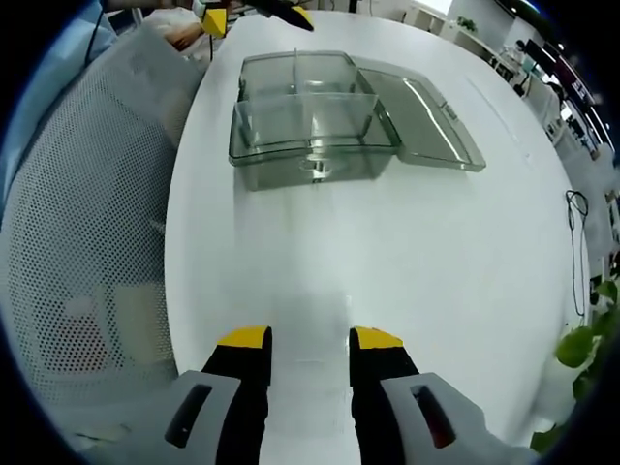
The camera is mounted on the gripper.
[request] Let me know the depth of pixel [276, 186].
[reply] 15.4 centimeters.
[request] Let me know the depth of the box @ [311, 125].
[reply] 16.1 centimeters.
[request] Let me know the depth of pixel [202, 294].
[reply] 13.3 centimeters.
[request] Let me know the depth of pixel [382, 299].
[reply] 13.7 centimeters.
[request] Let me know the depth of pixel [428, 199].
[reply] 16.1 centimeters.
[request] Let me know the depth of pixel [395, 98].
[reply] 16.5 centimeters.
